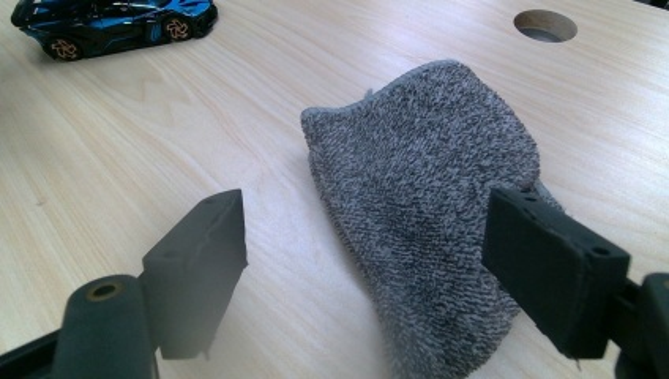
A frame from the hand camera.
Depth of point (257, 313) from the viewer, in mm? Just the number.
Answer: 163
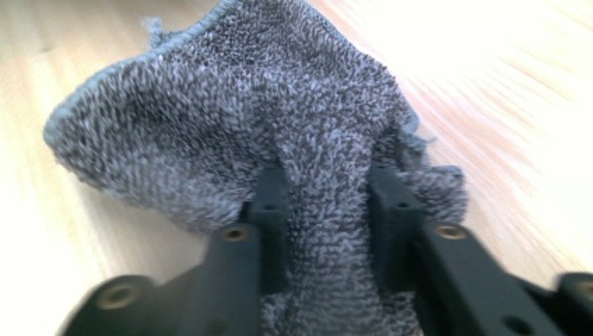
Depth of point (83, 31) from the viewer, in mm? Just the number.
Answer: 157
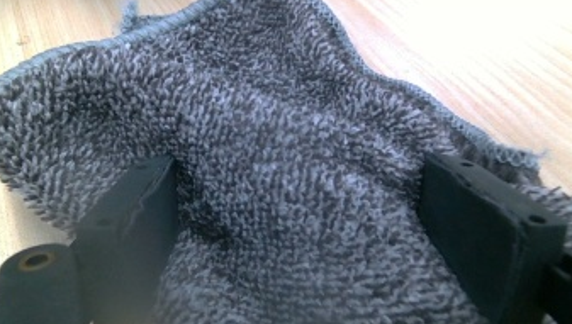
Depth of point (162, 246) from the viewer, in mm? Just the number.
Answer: 81
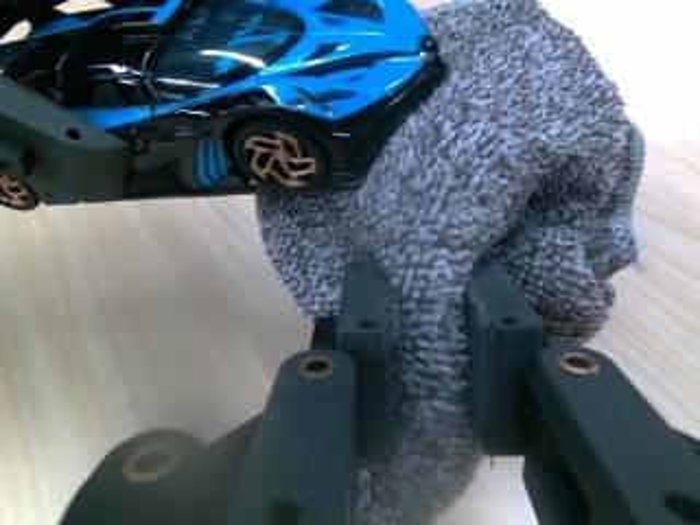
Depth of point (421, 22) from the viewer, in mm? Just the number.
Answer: 98
